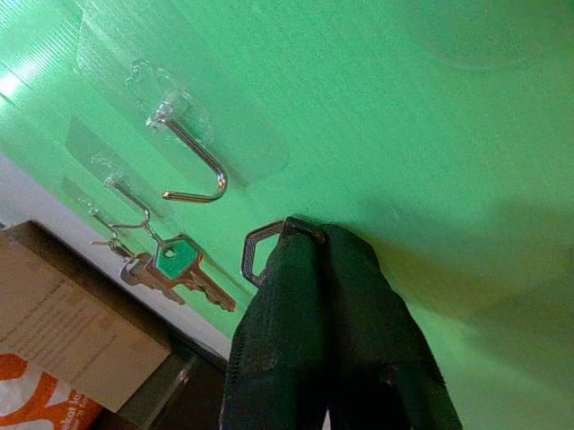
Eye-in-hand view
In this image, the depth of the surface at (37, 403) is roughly 71.4 cm.
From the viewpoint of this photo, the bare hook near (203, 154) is 10.1 cm away.
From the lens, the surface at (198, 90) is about 8.6 cm away.
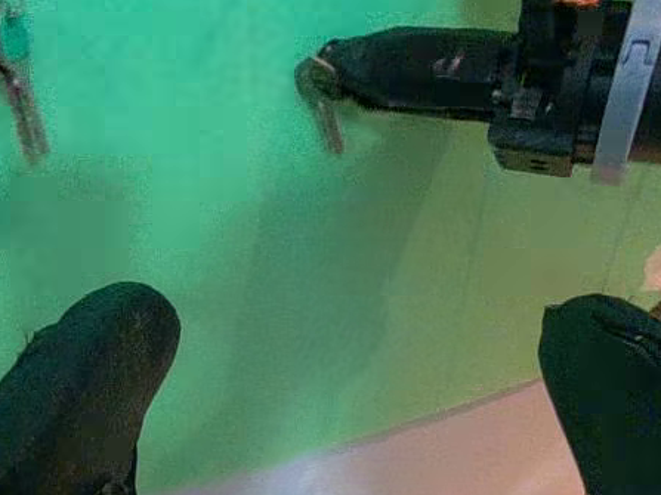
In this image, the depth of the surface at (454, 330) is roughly 38.1 cm.
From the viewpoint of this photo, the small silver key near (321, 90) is 25.7 cm away.
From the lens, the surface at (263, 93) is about 25.0 cm away.
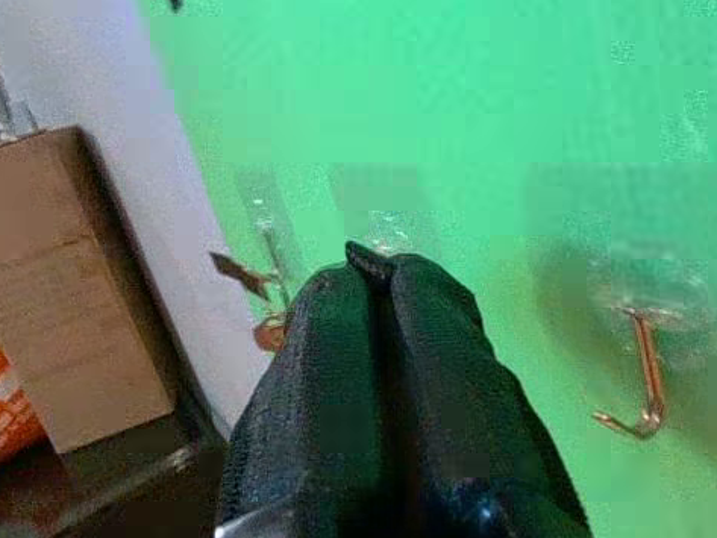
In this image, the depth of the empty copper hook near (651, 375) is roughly 11.7 cm.
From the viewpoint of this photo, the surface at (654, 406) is 12.0 cm away.
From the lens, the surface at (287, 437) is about 6.2 cm away.
